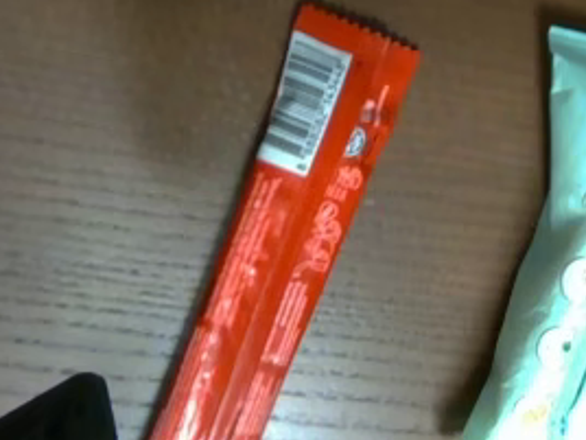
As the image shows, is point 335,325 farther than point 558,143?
Yes

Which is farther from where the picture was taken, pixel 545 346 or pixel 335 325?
pixel 335 325

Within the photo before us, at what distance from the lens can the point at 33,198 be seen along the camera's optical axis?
187 millimetres

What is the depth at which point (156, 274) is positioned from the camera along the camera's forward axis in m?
0.194

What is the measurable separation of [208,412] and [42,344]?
46 mm

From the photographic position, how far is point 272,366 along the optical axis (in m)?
0.196

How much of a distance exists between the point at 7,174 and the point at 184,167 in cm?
4.2

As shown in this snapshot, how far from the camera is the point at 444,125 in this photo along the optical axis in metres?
0.189

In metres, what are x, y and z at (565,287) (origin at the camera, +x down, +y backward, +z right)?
(0.017, -0.175, 0.069)

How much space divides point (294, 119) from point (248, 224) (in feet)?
0.095

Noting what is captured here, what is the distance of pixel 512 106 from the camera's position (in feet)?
0.618

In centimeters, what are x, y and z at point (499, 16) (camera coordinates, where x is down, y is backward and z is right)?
(-5.5, -18.2, 5.6)

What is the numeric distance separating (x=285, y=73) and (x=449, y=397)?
0.106m

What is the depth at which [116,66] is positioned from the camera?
18.0cm

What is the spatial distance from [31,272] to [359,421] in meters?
0.098

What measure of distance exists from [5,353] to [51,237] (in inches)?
1.30

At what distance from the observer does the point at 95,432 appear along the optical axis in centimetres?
9.8

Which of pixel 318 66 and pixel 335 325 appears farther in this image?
pixel 335 325

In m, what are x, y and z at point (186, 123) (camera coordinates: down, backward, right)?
(-0.025, -0.184, -0.026)

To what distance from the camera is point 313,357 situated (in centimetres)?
20.3

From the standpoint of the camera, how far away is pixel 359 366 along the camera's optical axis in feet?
0.674
